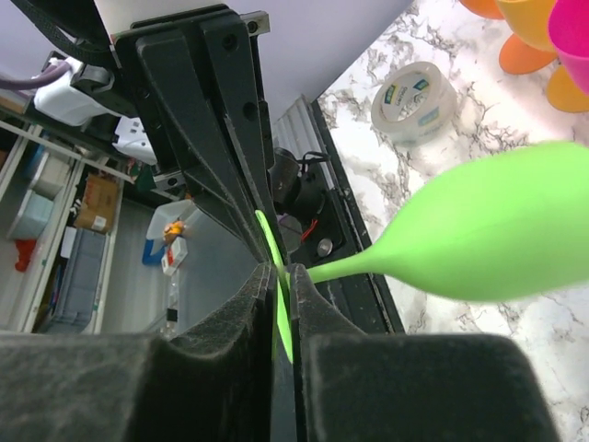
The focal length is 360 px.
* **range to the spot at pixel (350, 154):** 60.3 centimetres
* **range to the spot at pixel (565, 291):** 32.3 centimetres
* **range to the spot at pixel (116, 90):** 27.8 centimetres
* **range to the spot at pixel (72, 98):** 38.9 centimetres
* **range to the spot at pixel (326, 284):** 53.9 centimetres
